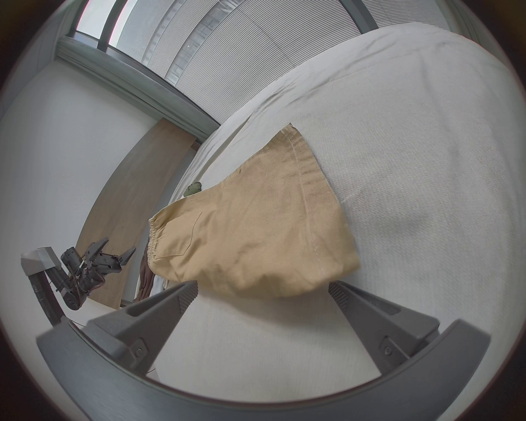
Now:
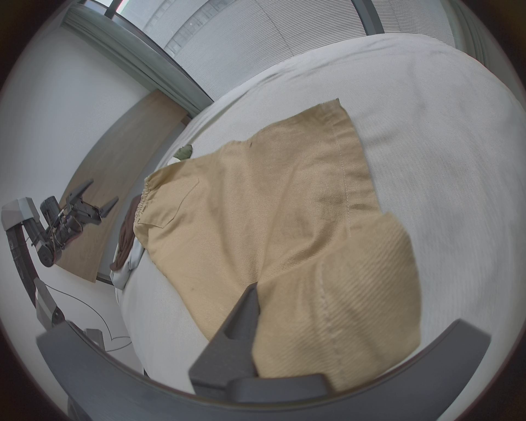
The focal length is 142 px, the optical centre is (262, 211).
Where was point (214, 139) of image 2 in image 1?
[219, 180]
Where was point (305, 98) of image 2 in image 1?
[309, 135]
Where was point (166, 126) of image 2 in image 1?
[177, 154]
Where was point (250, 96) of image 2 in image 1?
[251, 125]
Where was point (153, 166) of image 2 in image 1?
[169, 195]
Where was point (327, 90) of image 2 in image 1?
[333, 122]
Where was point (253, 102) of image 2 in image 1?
[254, 134]
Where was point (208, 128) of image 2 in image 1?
[214, 161]
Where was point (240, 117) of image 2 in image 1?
[243, 154]
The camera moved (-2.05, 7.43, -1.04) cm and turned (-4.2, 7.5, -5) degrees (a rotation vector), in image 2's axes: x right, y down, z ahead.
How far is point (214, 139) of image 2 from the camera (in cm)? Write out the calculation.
Same point in image 1: (219, 180)
Lens distortion: too large to triangulate
Depth ≈ 35.4 cm
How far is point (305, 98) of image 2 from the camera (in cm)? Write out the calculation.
Same point in image 1: (309, 135)
Lens distortion: too large to triangulate
Depth ≈ 20.2 cm
